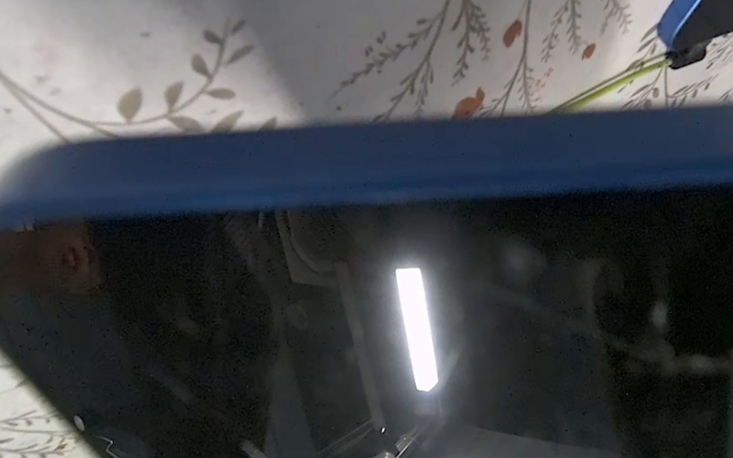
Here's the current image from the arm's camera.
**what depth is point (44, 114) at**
0.099 m

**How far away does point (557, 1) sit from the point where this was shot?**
0.144 m

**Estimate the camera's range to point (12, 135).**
0.099 m

